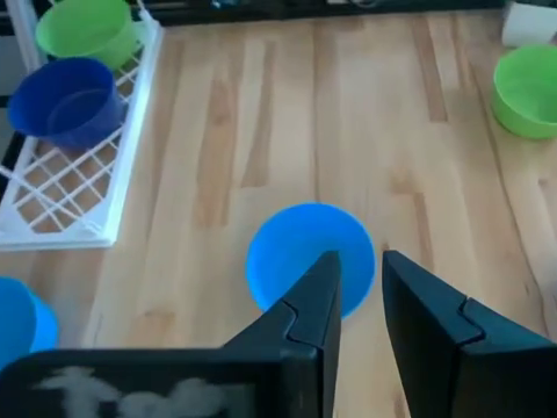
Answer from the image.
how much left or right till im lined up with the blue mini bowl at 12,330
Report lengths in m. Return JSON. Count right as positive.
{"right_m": -0.327}

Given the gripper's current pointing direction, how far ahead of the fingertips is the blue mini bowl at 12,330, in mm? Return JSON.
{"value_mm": 207}

